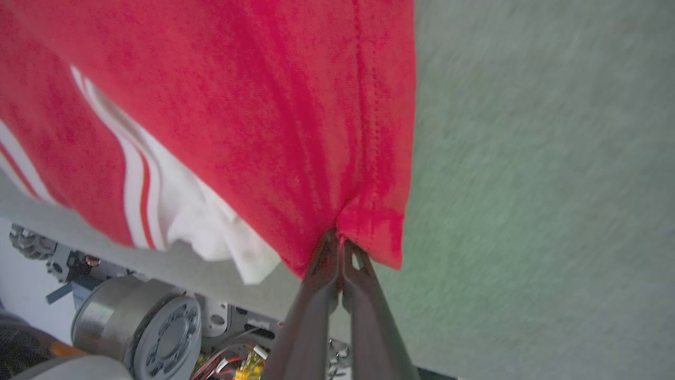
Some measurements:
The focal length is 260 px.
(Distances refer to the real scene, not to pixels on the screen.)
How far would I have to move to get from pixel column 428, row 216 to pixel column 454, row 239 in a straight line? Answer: 16 mm
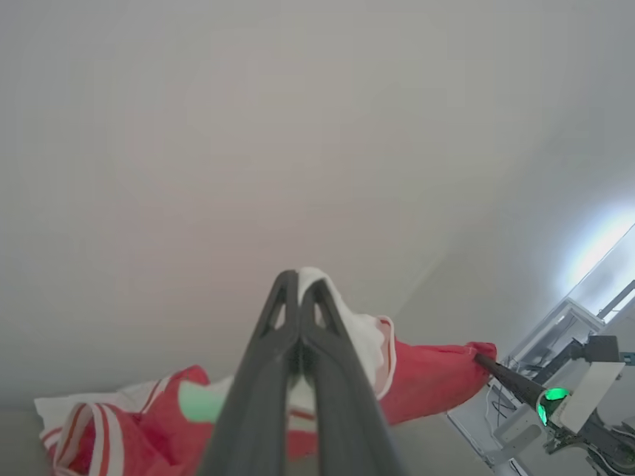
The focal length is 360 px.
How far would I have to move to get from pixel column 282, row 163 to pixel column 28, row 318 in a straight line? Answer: 288 mm
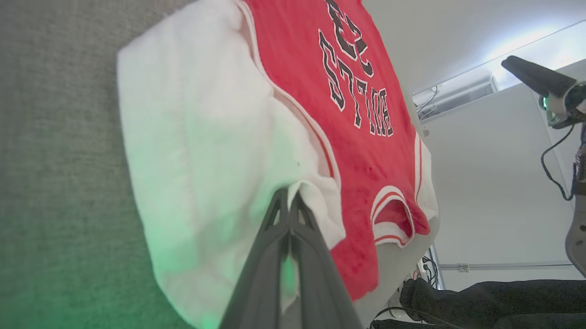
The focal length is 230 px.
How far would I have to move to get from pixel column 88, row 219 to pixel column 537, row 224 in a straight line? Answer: 1506 mm
